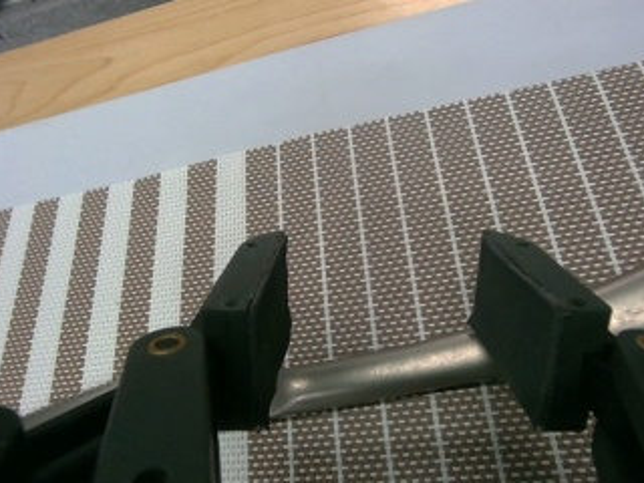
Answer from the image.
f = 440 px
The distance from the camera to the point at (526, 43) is 14.0 cm.
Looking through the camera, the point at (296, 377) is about 11.5 cm away.
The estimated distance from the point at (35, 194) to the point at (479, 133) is 17.1 cm.
